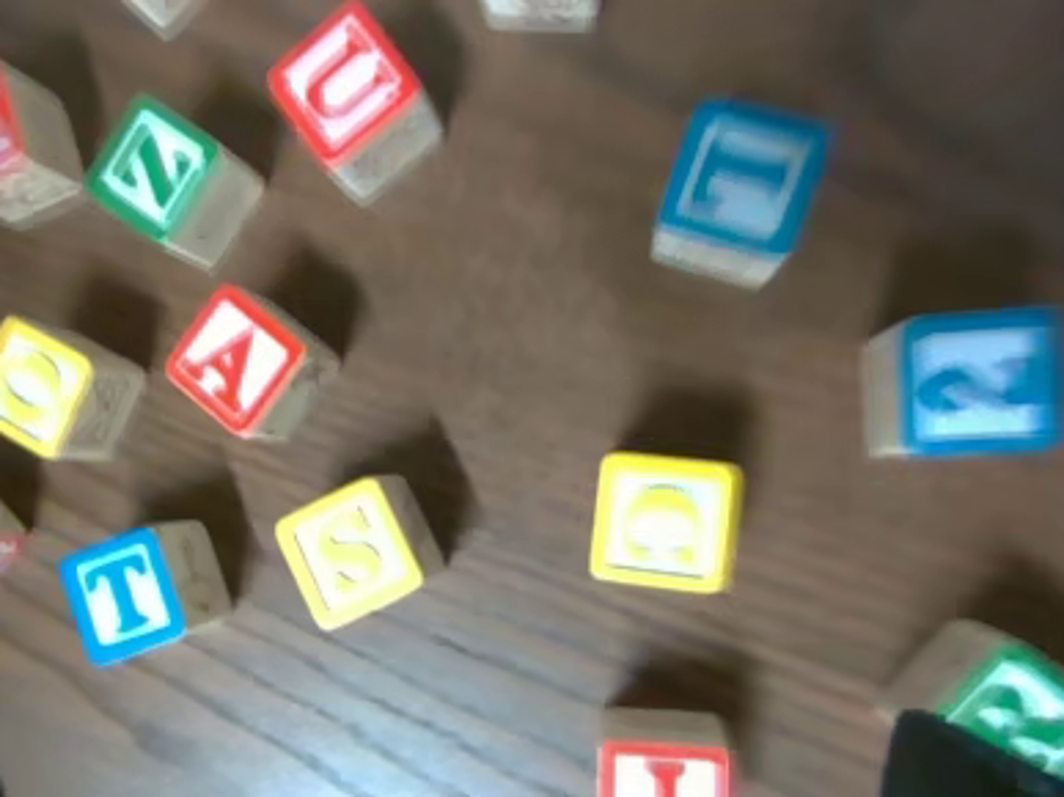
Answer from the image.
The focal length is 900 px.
I'd like to know the width of the yellow cube located at [669, 496]. Report lengths in cm.
3
Q: distance between the yellow cube located at [669, 496] and the yellow-topped cube located at [53, 397]? Report lengths in cm.
16
Is the yellow cube located at [669, 496] nearer to the camera than the yellow-topped cube located at [53, 397], or the other way round?
yellow cube
